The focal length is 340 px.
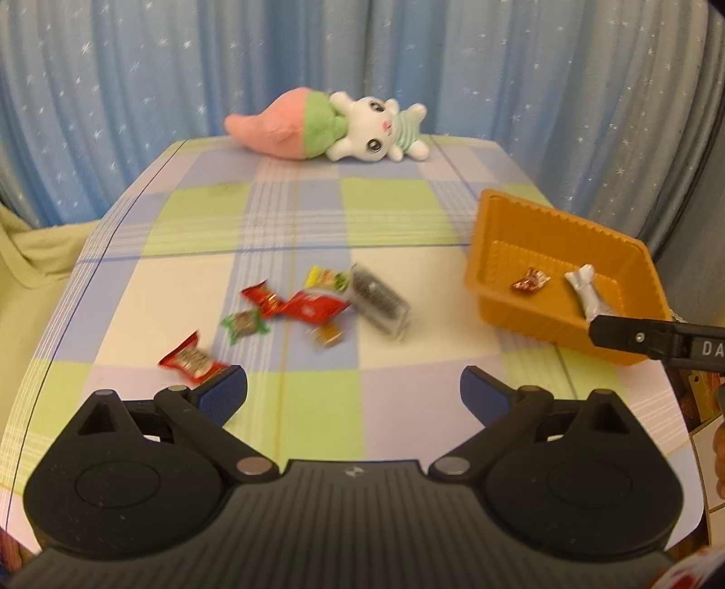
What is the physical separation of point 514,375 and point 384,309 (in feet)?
0.491

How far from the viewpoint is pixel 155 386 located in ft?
0.933

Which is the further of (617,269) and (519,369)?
(617,269)

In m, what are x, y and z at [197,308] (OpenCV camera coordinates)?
(-0.176, 0.023, 0.355)

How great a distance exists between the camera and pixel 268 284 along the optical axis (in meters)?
0.384

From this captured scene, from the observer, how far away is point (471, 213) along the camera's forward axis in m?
0.496

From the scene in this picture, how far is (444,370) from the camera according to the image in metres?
0.311

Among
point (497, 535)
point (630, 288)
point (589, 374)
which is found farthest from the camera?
point (630, 288)

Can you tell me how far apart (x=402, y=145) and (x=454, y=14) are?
38.2 centimetres

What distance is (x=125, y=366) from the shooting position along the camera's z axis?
0.295 meters

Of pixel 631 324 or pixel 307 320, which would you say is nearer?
pixel 631 324

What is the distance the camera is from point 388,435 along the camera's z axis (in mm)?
266

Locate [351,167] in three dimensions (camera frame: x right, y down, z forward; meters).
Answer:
(-0.004, -0.215, 0.581)

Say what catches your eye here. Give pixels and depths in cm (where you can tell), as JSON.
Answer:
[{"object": "green candy", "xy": [245, 323], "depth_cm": 32.8}, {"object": "checked tablecloth", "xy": [281, 213], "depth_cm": 47.6}, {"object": "small brown candy", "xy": [530, 284], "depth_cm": 37.3}, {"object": "clear dark pack", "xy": [379, 301]}, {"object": "silver wrapped snack", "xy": [587, 292], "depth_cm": 35.1}, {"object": "orange tray", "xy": [508, 313]}]

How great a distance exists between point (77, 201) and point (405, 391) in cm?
120.1

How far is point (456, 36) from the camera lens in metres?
0.600

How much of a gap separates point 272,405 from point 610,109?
3.820ft

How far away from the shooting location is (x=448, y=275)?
1.314 feet
